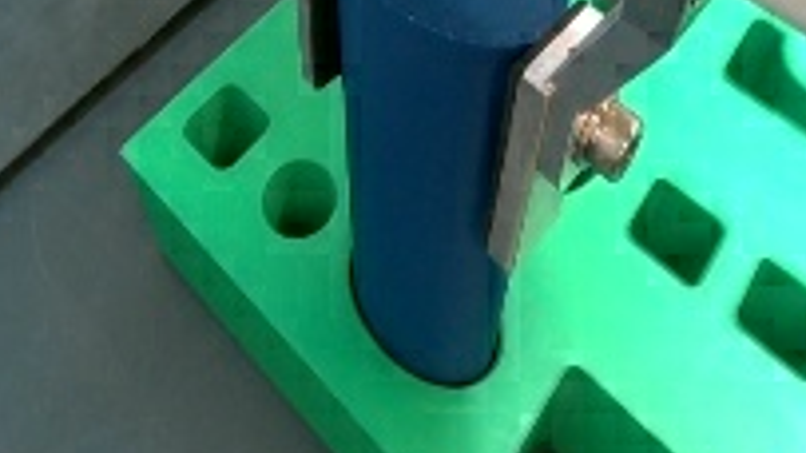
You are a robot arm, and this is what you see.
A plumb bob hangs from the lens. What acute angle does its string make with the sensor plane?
Approximately 53 deg
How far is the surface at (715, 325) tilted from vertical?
Approximately 90 deg
